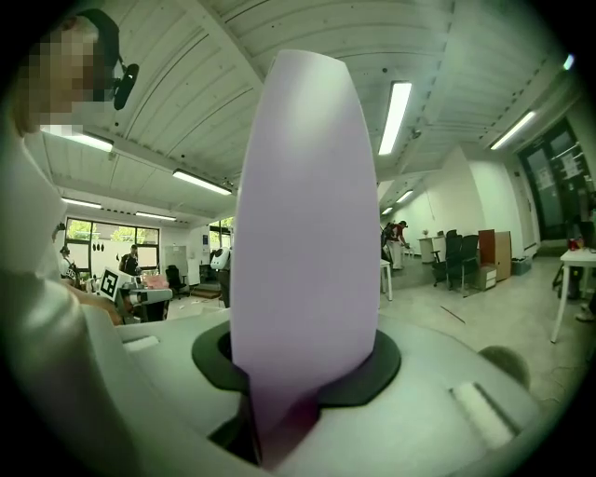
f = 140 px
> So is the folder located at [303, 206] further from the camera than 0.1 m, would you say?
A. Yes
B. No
B.
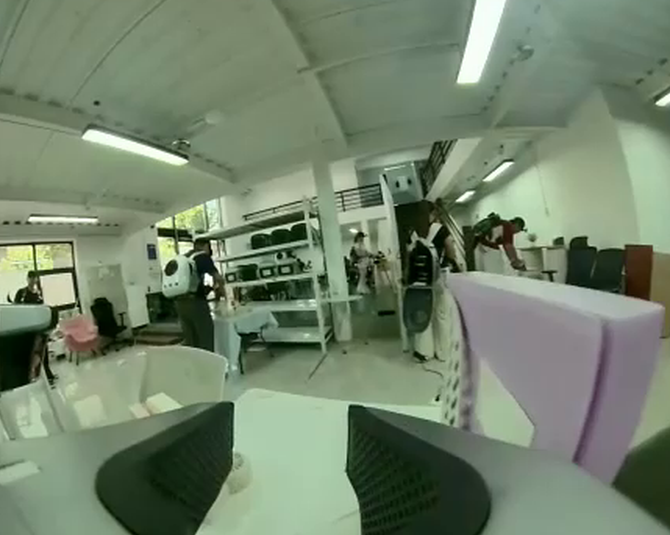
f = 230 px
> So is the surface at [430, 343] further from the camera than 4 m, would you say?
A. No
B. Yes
A.
